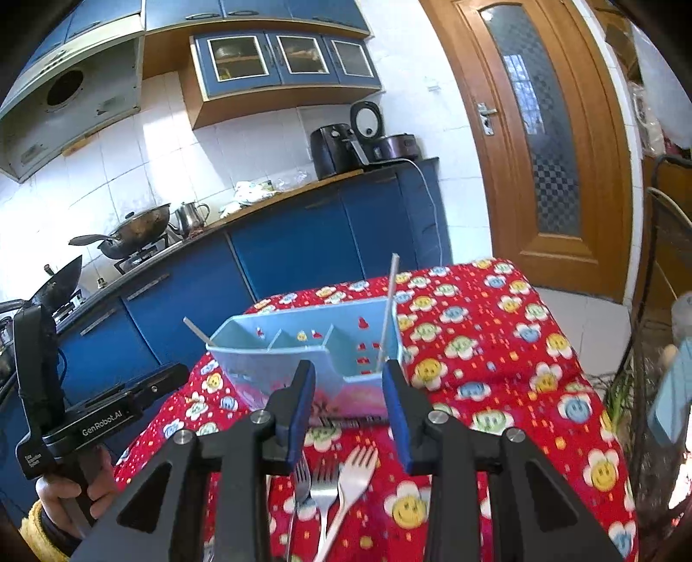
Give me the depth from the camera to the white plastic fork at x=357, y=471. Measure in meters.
About 0.185 m
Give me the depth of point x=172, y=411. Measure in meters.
About 0.321 m
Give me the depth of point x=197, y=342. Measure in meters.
About 0.717 m
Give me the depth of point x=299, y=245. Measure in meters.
About 0.901 m
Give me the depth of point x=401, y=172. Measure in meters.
About 1.177 m
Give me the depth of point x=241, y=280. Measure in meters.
About 0.786 m
